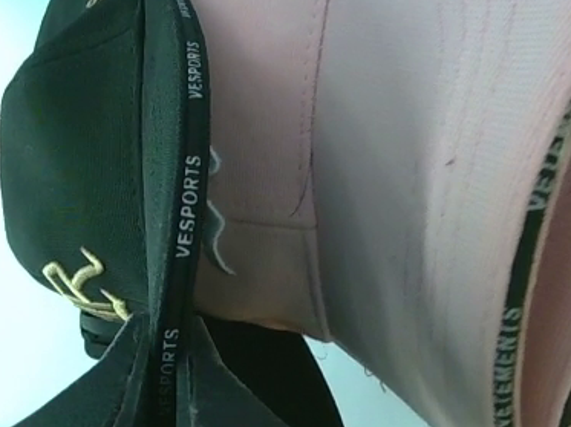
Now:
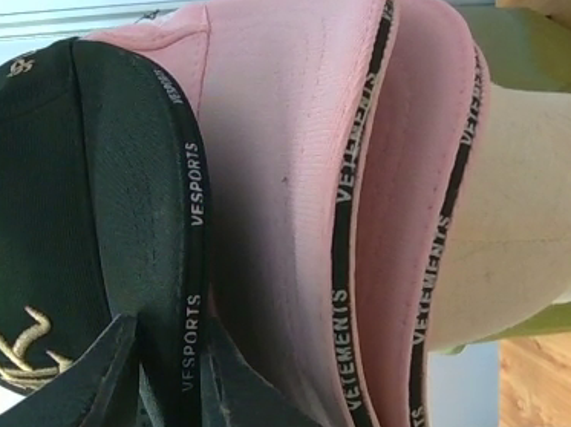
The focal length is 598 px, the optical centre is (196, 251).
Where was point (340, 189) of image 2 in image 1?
moved
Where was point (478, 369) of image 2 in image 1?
hidden
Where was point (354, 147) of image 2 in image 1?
moved
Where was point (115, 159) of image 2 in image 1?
moved
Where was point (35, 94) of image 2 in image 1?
moved
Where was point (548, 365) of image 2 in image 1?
out of view
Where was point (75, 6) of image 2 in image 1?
out of view
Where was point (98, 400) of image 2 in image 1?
on the gripper
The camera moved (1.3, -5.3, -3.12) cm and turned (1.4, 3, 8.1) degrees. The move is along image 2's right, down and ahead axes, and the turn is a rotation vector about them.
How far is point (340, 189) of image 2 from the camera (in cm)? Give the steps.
In image 1: it moved, so can't triangulate
Estimated depth ≈ 12.8 cm
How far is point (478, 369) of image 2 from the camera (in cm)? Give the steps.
In image 1: hidden, so can't triangulate
Estimated depth ≈ 90.6 cm
